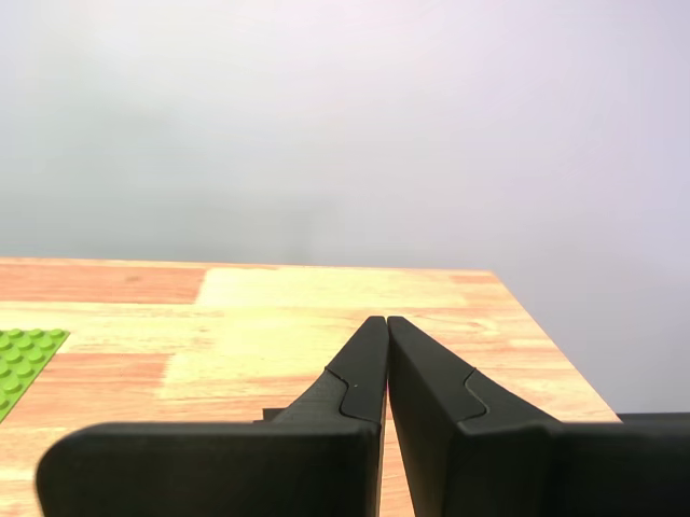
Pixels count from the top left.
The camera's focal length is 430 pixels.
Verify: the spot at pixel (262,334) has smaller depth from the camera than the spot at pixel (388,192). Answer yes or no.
Yes
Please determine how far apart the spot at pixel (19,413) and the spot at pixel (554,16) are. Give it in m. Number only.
1.095
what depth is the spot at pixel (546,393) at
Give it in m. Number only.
0.367
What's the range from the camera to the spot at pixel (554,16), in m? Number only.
0.900
